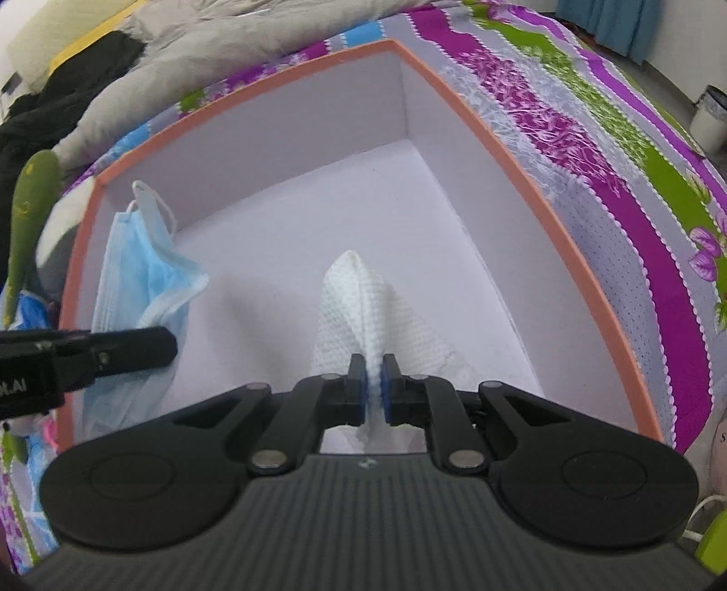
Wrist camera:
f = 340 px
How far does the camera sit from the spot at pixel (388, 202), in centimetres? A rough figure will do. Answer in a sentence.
The distance between the lens and the spot at pixel (388, 202) is 30 centimetres.
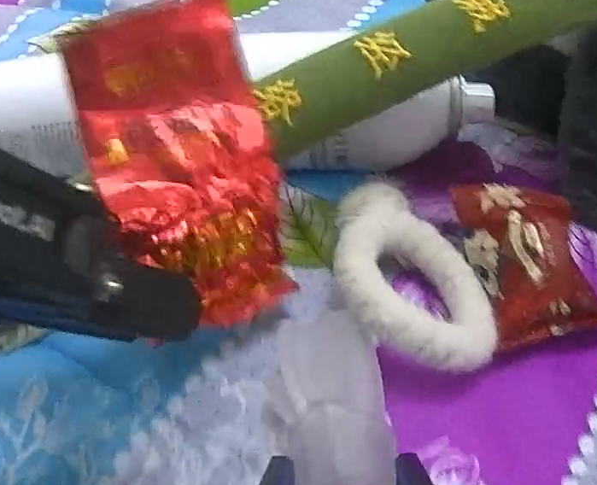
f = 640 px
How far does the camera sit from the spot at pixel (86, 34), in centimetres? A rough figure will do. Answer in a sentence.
The distance between the lens and the spot at pixel (86, 34) is 19 centimetres.
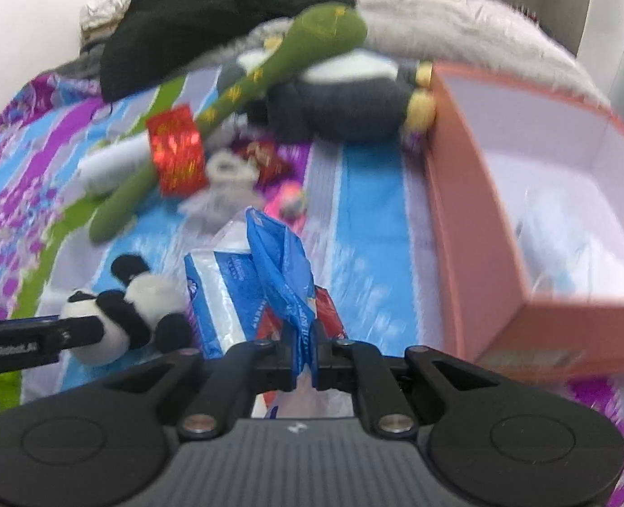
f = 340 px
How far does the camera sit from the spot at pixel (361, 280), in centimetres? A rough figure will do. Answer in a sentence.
The distance between the lens and the spot at pixel (361, 280) is 29 centimetres.
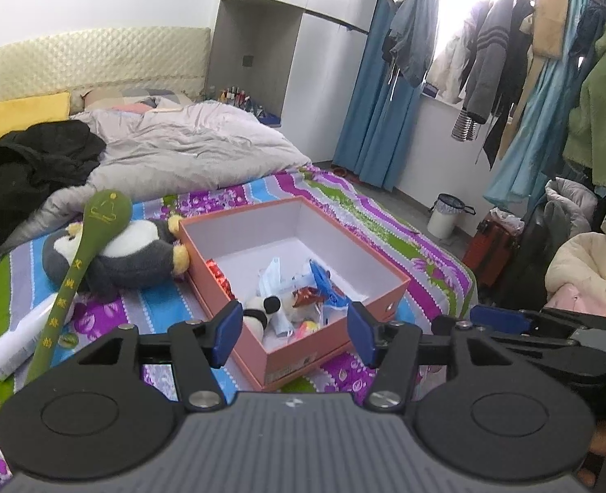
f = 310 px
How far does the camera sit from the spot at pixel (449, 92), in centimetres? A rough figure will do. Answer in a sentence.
The distance between the lens and the spot at pixel (449, 92) is 141 centimetres.
